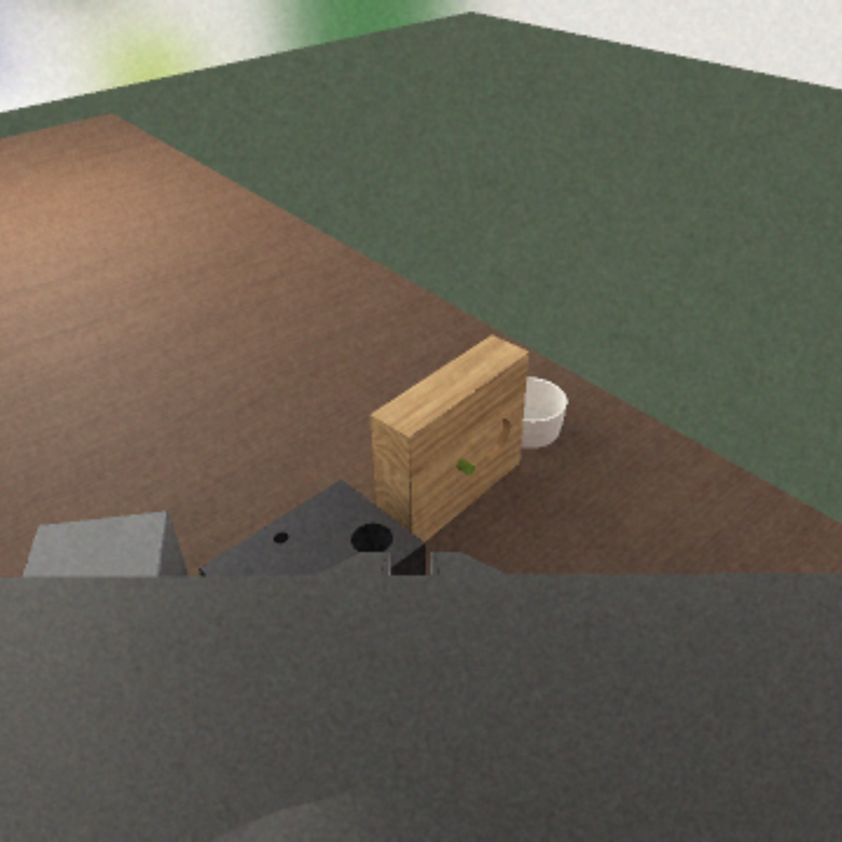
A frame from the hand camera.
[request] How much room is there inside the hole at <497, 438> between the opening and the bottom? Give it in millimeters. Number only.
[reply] 5
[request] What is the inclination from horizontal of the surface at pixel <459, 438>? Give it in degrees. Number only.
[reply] 90
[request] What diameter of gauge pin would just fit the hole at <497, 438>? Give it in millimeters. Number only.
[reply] 25
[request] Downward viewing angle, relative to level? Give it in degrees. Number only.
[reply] 39
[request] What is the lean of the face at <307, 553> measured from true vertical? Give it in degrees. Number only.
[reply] 90
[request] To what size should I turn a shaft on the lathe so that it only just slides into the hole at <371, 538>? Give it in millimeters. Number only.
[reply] 21
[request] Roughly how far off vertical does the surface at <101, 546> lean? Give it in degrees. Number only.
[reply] 90
